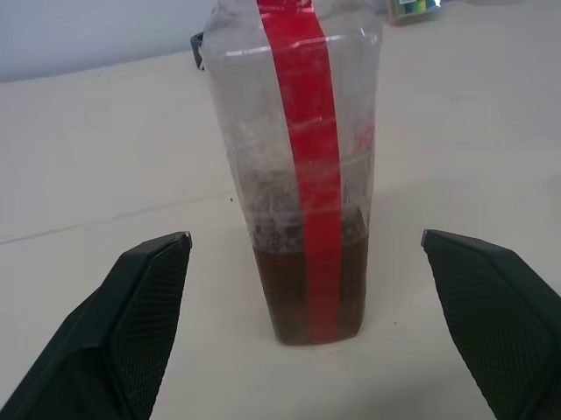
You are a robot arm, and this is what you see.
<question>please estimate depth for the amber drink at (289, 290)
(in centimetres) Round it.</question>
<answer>14 cm.</answer>
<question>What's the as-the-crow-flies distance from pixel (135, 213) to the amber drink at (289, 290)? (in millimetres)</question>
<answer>159 mm.</answer>
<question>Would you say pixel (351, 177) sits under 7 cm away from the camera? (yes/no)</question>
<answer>No.</answer>
